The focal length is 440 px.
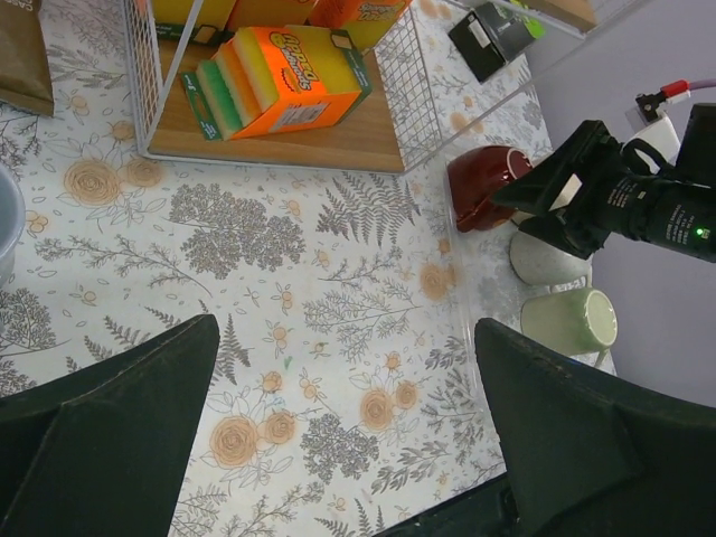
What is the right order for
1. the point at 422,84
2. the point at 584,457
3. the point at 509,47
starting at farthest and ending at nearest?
the point at 509,47, the point at 422,84, the point at 584,457

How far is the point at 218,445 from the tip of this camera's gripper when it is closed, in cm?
25.5

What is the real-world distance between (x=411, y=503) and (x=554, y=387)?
39.9 centimetres

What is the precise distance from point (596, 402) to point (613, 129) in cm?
81.1

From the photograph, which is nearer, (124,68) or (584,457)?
(584,457)

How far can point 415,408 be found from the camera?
467mm

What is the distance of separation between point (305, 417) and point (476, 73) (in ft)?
1.952

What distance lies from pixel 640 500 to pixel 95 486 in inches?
3.61

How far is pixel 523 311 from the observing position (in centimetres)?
60.7

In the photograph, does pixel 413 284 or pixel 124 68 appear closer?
pixel 124 68

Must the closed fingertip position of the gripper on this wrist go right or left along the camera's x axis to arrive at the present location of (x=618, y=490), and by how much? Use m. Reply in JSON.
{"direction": "right", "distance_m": 0.045}

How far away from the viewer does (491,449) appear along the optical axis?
0.512m

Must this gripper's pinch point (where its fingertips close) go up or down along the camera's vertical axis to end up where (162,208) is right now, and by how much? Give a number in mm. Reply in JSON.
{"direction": "up", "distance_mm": 73}

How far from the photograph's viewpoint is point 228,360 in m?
0.372

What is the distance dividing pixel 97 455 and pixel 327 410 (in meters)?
0.344

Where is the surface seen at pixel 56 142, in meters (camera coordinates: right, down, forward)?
(-0.230, -0.102, 0.341)

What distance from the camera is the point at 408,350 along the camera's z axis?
481 mm

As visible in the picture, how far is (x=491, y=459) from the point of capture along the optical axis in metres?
0.508

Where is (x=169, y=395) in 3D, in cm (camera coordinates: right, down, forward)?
(-4.6, 3.1, 11.1)

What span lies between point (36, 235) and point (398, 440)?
0.365 meters

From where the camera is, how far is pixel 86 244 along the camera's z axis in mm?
334

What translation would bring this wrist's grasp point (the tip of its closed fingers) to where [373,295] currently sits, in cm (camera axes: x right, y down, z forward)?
(2.7, 0.7, 32.4)

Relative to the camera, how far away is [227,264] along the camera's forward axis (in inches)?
15.47

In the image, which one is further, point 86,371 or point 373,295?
point 373,295

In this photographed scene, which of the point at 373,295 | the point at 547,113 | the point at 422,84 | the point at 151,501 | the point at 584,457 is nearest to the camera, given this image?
the point at 584,457

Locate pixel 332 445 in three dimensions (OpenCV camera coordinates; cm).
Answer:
(-1.5, 16.0, 40.3)

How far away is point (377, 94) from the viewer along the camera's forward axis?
541 mm
